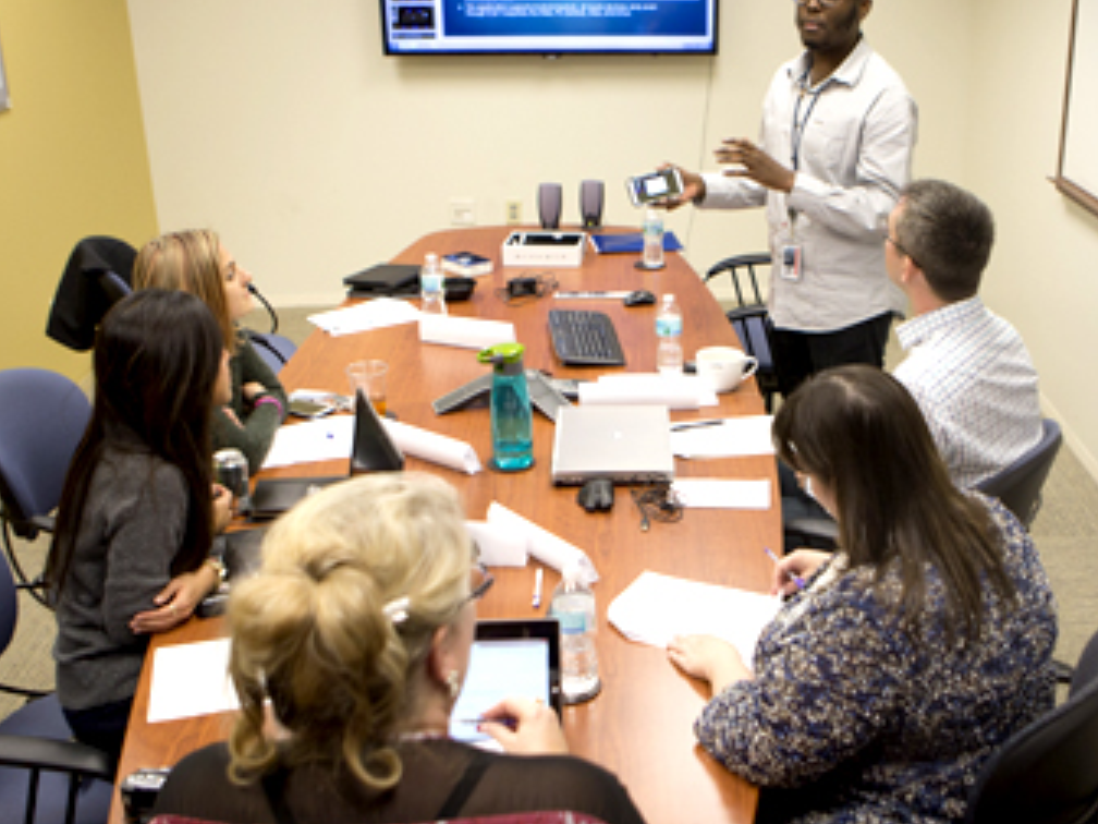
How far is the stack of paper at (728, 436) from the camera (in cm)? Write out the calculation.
Endpoints: (669, 441), (771, 434)
True size ≈ 21.8 cm
Apparent size = √((771 − 669)² + (441 − 434)²) = 102 px
Focal length ≈ 1240 px
Distance from the camera = focal length × true size ÷ apparent size = 1240 × 21.8 ÷ 102 = 265.0 cm
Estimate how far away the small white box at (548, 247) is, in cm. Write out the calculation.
Endpoints: (501, 249), (584, 249)
True size ≈ 26.7 cm
Apparent size = 584 − 501 = 83 px
Distance from the camera = focal length × true size ÷ apparent size = 1240 × 26.7 ÷ 83 = 398.9 cm
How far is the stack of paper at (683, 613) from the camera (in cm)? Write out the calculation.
Endpoints: (612, 601), (762, 631)
True size ≈ 24.6 cm
Apparent size = √((762 − 612)² + (631 − 601)²) = 153 px
Distance from the camera = focal length × true size ÷ apparent size = 1240 × 24.6 ÷ 153 = 199.4 cm
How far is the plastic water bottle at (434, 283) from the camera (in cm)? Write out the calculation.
Endpoints: (432, 253), (433, 314)
True size ≈ 17.5 cm
Apparent size = √((433 − 432)² + (314 − 253)²) = 61 px
Distance from the camera = focal length × true size ÷ apparent size = 1240 × 17.5 ÷ 61 = 355.7 cm
